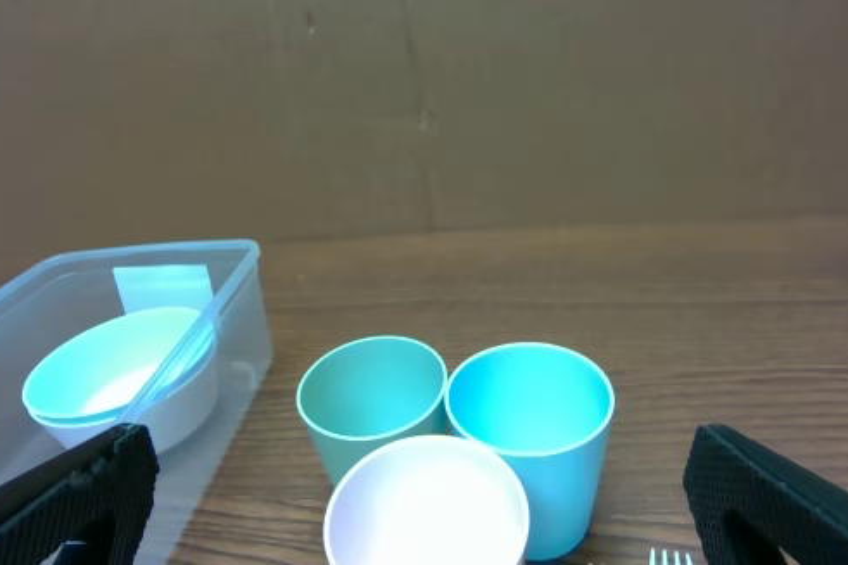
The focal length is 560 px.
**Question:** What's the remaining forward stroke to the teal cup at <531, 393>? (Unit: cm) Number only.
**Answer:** 16.6

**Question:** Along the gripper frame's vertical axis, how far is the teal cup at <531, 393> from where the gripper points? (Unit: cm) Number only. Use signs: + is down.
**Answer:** 11.9

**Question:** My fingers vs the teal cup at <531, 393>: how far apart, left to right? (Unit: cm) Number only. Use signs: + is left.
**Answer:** -6.1

